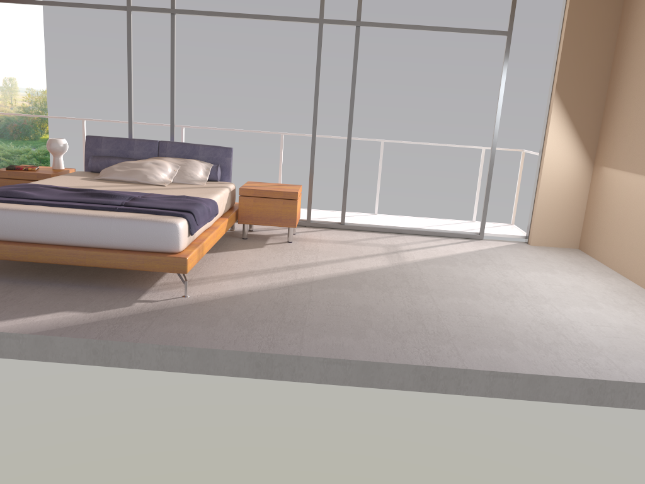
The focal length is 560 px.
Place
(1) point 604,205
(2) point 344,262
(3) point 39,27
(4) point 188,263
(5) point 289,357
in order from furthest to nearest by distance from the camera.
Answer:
(3) point 39,27 > (1) point 604,205 > (2) point 344,262 > (4) point 188,263 > (5) point 289,357

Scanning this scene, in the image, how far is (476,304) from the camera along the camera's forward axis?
451 cm

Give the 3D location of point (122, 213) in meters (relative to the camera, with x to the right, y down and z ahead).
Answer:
(-1.53, -0.22, 4.27)

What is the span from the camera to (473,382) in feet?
11.0

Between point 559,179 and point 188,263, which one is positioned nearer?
point 188,263

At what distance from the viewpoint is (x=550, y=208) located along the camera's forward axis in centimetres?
665

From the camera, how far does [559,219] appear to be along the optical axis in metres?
6.67

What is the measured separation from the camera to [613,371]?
3.45 meters

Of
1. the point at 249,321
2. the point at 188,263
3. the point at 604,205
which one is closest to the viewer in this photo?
the point at 249,321

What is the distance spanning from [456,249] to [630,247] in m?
1.72

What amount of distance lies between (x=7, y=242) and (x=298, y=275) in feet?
7.54

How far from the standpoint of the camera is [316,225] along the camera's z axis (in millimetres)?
6903

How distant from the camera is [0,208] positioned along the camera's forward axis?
4179 mm

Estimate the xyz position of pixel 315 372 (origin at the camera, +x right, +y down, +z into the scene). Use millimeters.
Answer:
(-40, 788, 3384)

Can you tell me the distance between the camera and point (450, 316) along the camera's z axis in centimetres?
420

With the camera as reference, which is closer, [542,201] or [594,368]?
[594,368]

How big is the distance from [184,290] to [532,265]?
3590mm

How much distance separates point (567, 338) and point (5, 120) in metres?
24.6

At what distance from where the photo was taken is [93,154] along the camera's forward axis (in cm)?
635

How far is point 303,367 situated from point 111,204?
2176 mm

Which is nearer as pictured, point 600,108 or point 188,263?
point 188,263

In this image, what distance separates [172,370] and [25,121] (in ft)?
78.2

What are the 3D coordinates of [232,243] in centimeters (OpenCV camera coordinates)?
(-95, 2, 587)
